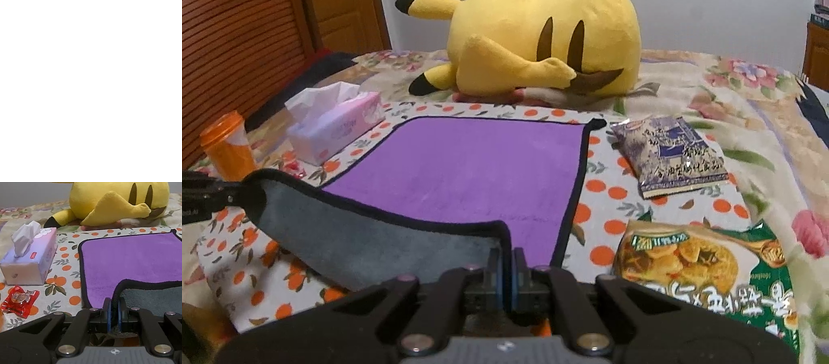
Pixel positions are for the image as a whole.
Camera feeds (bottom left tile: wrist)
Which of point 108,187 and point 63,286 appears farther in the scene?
point 108,187

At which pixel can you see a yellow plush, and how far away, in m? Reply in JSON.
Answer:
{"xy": [114, 193], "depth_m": 0.427}

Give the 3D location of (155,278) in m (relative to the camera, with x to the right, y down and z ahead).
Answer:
(0.125, 0.012, 0.298)

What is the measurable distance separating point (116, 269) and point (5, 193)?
1.656m

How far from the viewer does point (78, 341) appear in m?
0.068

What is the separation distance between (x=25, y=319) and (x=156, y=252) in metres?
0.322

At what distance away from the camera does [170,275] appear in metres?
0.300

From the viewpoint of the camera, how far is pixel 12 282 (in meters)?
0.311

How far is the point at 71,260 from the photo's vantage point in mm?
373

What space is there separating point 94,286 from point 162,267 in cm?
15.2

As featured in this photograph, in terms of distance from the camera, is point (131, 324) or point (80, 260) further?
point (80, 260)

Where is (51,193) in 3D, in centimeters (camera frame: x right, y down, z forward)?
(-42.1, -78.3, 145.4)

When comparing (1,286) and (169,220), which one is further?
(169,220)

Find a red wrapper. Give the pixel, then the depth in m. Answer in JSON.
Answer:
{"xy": [19, 300], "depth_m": 0.266}

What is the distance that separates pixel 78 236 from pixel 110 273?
0.646 feet

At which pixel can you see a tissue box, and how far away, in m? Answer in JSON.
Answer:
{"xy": [29, 259], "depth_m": 0.287}

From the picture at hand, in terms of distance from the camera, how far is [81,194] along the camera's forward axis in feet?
1.630

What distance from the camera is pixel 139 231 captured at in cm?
47.5

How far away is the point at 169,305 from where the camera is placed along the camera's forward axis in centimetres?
17.3

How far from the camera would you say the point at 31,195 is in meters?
1.450

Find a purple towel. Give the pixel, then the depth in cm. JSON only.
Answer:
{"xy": [143, 259], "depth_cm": 35.2}
